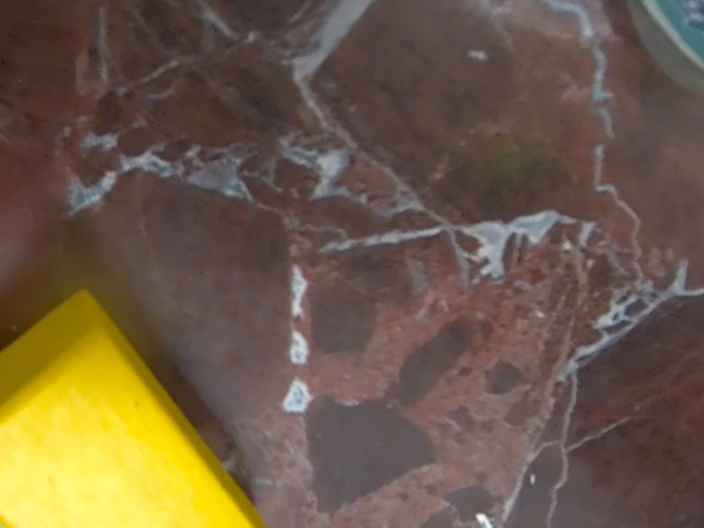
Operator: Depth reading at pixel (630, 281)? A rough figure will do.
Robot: 16 cm.
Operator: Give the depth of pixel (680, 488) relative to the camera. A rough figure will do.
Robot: 20 cm.
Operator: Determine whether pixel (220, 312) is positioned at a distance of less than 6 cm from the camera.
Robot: No.
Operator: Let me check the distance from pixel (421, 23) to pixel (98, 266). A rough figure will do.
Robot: 6 cm.
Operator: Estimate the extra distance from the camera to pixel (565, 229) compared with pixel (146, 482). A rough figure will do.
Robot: 5 cm.
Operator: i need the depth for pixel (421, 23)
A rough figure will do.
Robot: 12 cm.
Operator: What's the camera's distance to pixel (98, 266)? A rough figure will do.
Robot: 10 cm.
